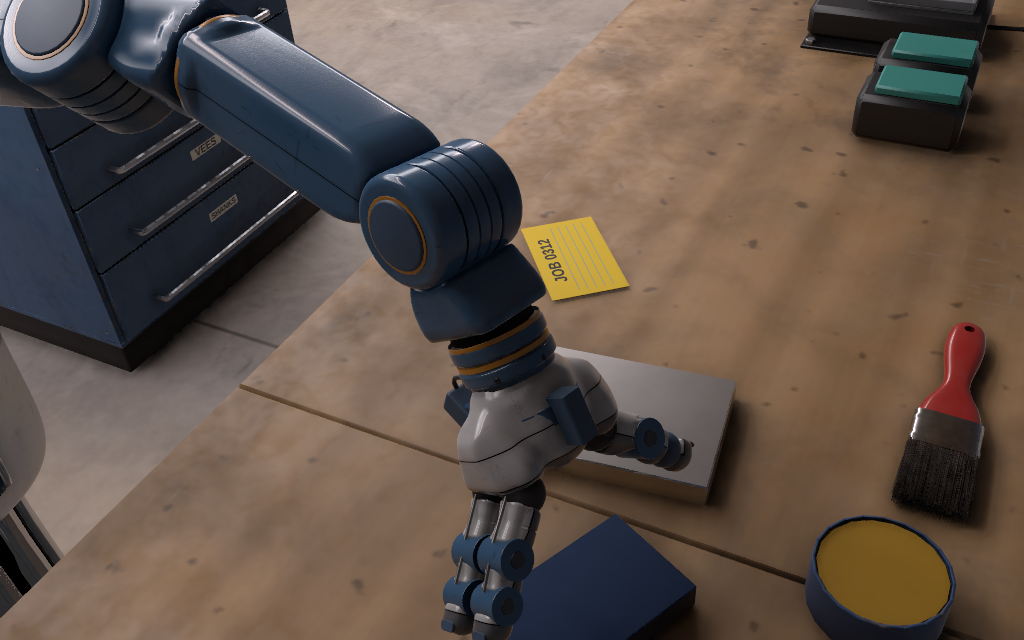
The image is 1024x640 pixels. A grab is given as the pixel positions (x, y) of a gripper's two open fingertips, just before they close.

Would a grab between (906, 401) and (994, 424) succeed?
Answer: Yes

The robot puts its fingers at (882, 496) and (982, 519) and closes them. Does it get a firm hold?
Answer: No

